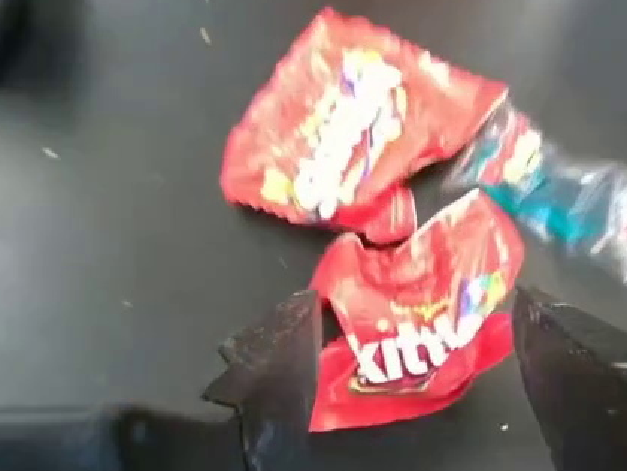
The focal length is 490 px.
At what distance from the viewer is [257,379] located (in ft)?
0.221

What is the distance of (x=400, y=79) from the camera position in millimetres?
159

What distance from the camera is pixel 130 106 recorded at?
17.8cm

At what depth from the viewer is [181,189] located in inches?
6.63

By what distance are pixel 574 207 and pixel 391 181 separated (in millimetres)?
61

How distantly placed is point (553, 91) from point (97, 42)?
164mm

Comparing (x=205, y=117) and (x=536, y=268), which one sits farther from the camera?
(x=205, y=117)

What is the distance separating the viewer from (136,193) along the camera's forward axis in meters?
0.170

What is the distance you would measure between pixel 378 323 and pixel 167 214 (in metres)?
0.080

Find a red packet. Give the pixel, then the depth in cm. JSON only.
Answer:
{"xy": [409, 334], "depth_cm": 12.9}

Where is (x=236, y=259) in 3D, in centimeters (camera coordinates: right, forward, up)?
(-2.4, 16.1, -0.8)

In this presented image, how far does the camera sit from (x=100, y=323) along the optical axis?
16.1cm

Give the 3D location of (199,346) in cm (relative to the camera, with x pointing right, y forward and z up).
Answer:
(-3.5, 15.6, -3.4)

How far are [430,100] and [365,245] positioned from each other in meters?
0.052

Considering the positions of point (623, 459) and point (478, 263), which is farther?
point (478, 263)

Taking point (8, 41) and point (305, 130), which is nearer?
point (305, 130)

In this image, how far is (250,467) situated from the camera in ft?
0.205

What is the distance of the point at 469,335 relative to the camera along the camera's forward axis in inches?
4.99
